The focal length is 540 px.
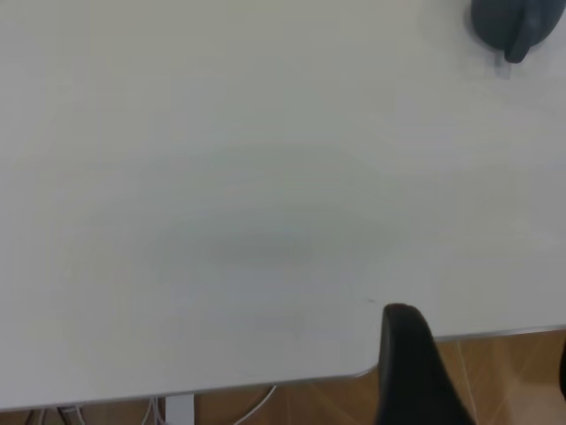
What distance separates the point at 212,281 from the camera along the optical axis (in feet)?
1.562

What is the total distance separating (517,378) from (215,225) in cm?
114.4

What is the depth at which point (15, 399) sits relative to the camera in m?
0.434

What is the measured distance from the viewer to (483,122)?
0.548 meters

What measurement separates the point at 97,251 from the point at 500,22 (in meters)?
0.453

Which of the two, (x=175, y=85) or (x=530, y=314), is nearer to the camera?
(x=530, y=314)

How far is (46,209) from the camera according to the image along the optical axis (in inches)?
19.84

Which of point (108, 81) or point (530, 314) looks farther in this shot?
point (108, 81)

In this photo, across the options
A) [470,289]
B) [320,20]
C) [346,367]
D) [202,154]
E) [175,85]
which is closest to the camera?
[346,367]

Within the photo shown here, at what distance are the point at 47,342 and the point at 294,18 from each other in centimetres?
41.4

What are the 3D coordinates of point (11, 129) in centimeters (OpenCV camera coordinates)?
(-27.3, -8.8, 54.0)

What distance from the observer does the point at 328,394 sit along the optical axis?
4.446 feet

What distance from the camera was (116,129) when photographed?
0.541 m

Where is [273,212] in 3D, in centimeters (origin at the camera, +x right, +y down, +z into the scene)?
(-1.4, -0.6, 50.5)

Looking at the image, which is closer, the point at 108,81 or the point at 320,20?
the point at 108,81

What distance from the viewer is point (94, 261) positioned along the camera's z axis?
483mm

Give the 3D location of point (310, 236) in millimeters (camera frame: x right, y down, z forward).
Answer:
(20, 16, 495)

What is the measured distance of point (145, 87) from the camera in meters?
0.563

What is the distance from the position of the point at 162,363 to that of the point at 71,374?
0.073 m

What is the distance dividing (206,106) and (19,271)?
23.3 cm

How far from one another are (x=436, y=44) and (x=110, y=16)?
14.06 inches

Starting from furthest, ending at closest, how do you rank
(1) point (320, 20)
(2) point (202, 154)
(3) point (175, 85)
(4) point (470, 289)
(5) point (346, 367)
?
(1) point (320, 20) → (3) point (175, 85) → (2) point (202, 154) → (4) point (470, 289) → (5) point (346, 367)

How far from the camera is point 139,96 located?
21.98 inches
